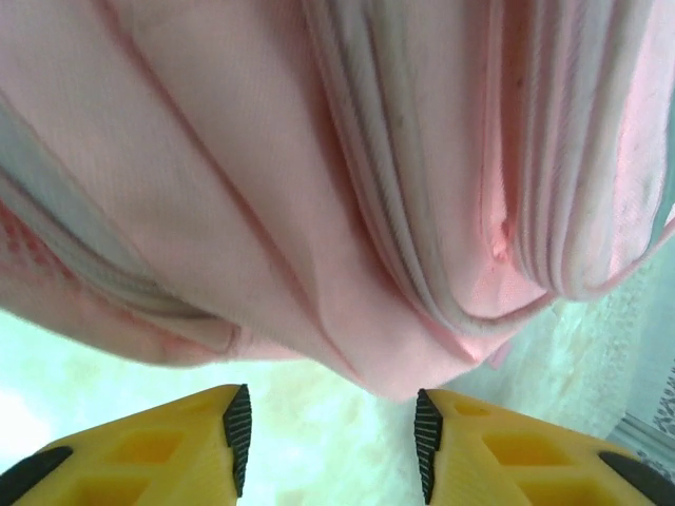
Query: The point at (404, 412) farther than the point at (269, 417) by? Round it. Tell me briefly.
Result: Close to 8 cm.
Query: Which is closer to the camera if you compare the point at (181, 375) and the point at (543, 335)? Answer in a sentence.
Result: The point at (181, 375) is nearer the lens.
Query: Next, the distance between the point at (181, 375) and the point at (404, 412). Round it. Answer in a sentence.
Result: I'd say 17 cm.
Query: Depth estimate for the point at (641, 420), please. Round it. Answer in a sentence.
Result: Its depth is about 78 cm.
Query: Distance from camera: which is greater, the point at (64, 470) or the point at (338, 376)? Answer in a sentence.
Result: The point at (338, 376) is further away.
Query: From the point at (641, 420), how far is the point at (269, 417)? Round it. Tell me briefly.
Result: Straight line: 88 cm.
